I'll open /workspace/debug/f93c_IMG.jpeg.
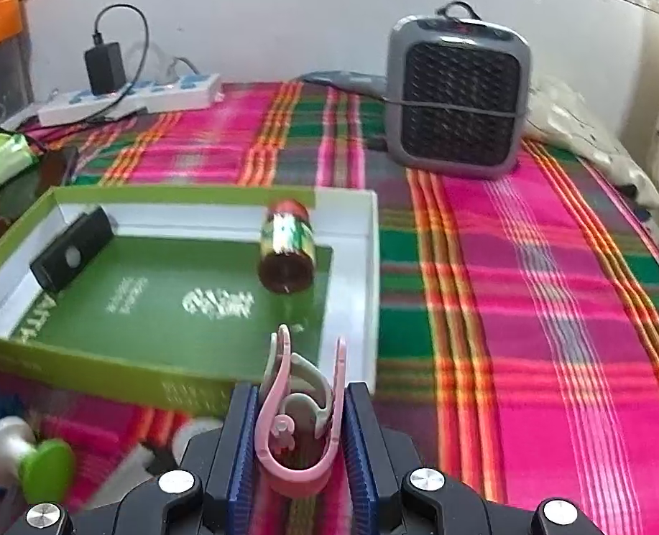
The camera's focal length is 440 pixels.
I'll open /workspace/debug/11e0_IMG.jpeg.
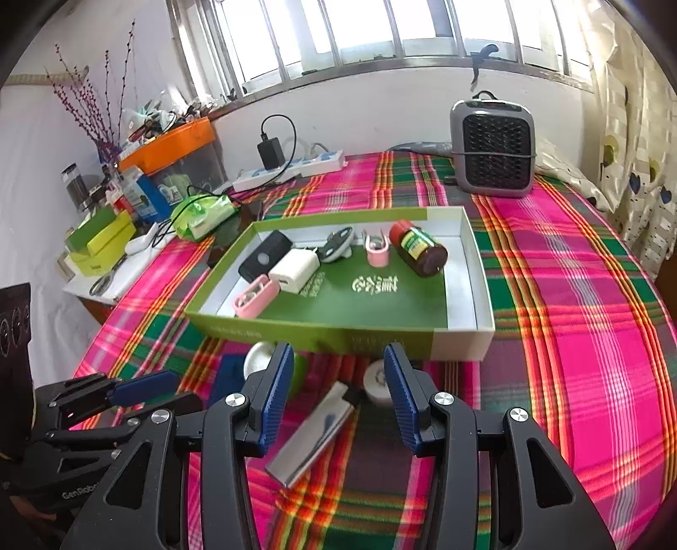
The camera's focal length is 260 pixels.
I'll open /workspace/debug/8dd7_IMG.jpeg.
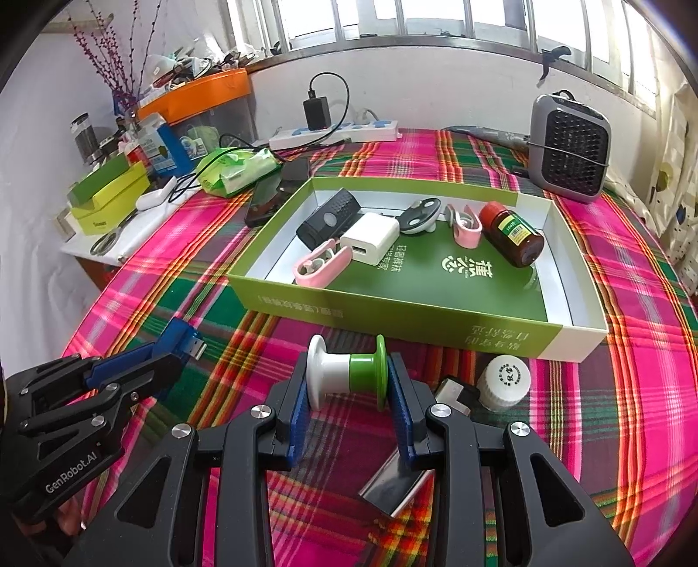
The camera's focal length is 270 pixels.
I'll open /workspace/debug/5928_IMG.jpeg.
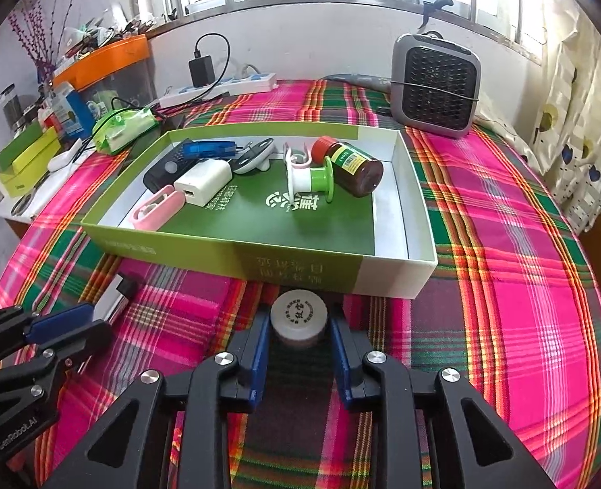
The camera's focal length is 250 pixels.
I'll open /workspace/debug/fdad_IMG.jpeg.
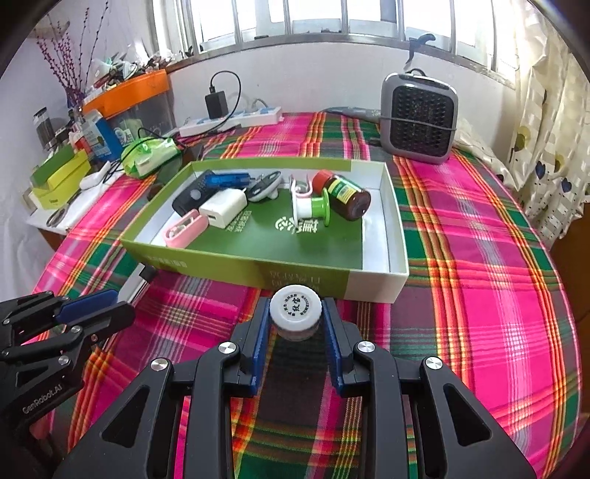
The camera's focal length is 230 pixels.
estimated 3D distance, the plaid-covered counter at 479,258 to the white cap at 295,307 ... 18.4 centimetres
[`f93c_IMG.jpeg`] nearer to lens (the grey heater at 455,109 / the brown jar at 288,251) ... the brown jar
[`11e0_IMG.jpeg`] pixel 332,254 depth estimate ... 23.5 centimetres
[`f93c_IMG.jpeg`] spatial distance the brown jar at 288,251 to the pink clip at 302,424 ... 13.1 centimetres
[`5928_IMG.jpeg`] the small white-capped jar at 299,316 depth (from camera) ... 10.7 centimetres
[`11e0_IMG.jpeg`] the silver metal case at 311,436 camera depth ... 13.0 centimetres
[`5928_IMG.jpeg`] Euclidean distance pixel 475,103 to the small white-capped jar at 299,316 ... 32.1 centimetres
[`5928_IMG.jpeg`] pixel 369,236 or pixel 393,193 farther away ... pixel 393,193
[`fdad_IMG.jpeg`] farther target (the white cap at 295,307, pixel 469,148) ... pixel 469,148
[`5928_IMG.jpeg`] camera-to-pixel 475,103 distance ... 21.4 centimetres
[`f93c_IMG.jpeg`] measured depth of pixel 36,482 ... 12.8 centimetres
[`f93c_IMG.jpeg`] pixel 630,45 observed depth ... 46.9 centimetres
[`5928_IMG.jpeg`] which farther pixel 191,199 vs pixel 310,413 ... pixel 191,199
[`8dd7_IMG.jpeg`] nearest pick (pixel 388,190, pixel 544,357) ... pixel 544,357
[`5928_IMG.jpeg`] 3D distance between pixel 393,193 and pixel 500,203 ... 12.2 centimetres
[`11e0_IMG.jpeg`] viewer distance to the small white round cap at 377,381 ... 14.0 centimetres
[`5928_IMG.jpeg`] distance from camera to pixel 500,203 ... 18.2 centimetres
